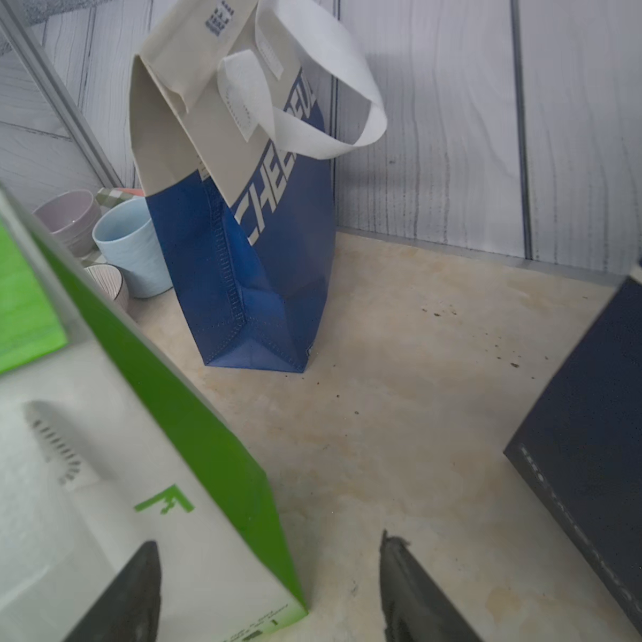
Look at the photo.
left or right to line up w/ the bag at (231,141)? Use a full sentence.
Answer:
To center on the bag at (231,141), the arm must translate left.
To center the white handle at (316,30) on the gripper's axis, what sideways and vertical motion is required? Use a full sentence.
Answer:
In the end effector's frame, pointing the fingers straight at the white handle at (316,30) calls for a shift of 1.0 inches to the right and 6.0 inches up.
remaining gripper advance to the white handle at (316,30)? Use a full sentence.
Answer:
In the gripper's forward direction, the gap from the tips to the white handle at (316,30) measures 9.2 inches.
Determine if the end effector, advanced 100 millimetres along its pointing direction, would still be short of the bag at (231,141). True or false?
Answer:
True.
